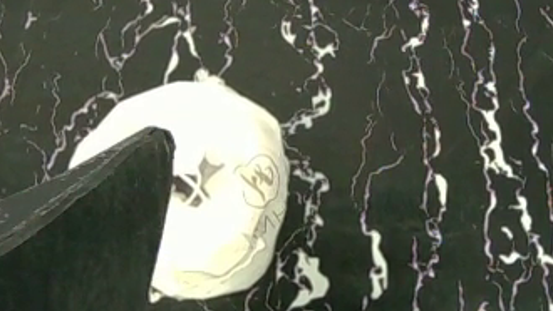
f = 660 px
end effector tip to the trash bag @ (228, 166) distance (centimeters)	30.5
